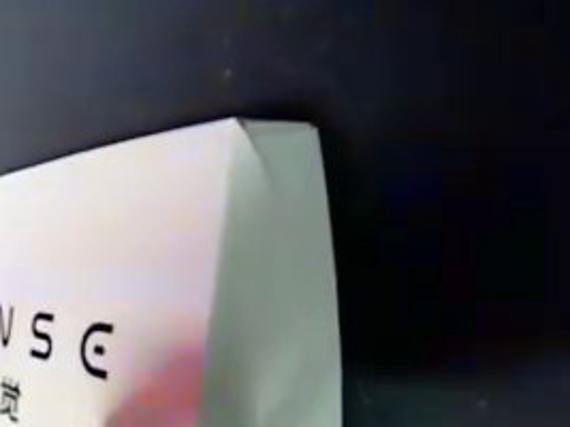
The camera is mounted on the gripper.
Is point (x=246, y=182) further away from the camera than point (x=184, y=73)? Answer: No.
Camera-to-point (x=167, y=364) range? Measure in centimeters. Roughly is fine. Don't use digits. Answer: Ten centimetres.
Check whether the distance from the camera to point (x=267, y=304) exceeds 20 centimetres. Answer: No.
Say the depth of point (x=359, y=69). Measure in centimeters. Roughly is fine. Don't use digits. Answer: Thirteen centimetres.
